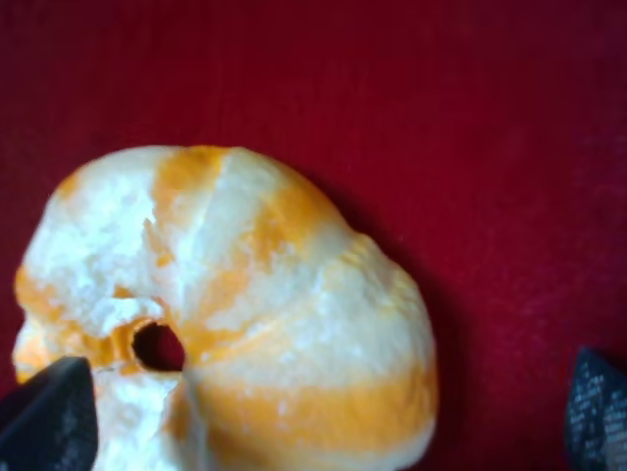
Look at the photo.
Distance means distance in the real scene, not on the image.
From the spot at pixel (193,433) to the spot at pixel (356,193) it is three inches.
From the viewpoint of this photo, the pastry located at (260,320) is five inches away.
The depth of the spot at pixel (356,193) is seven inches.
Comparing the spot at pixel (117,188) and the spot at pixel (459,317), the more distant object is the spot at pixel (459,317).
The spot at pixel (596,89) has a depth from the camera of seven inches.
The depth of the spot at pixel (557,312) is seven inches.
